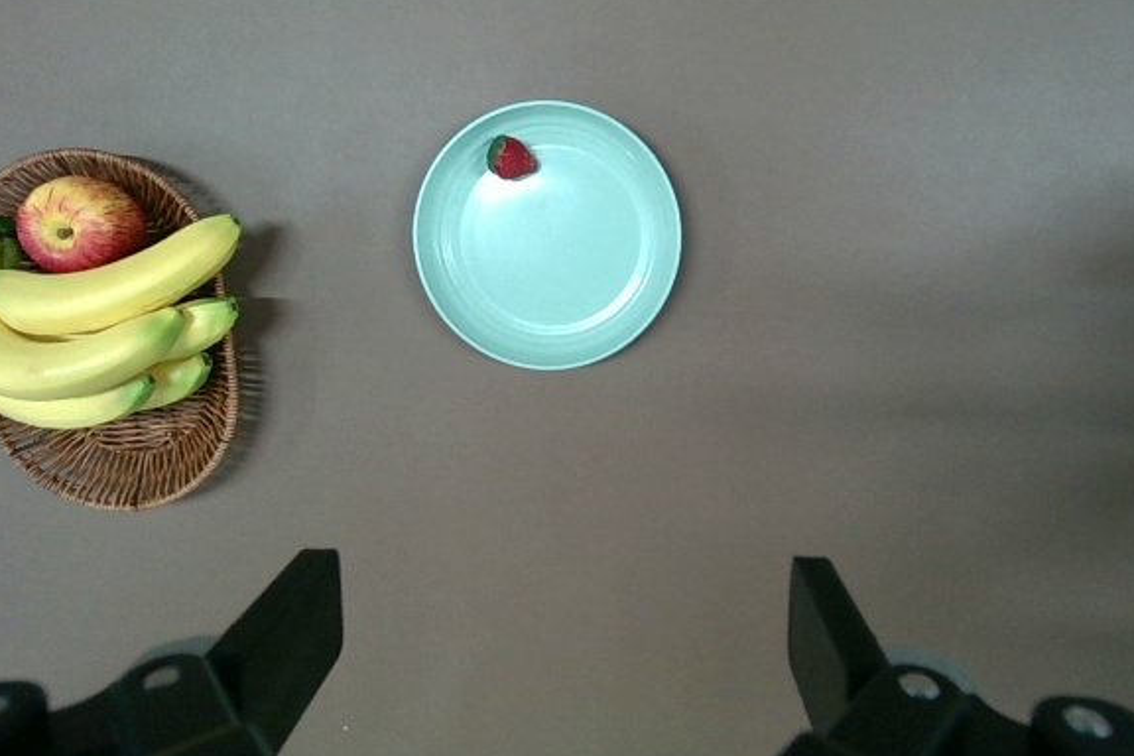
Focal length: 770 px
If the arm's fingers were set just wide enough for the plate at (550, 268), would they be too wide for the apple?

yes

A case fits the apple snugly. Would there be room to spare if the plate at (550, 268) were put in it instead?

no

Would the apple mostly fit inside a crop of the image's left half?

yes

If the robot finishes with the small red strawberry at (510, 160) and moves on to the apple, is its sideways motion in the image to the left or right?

left

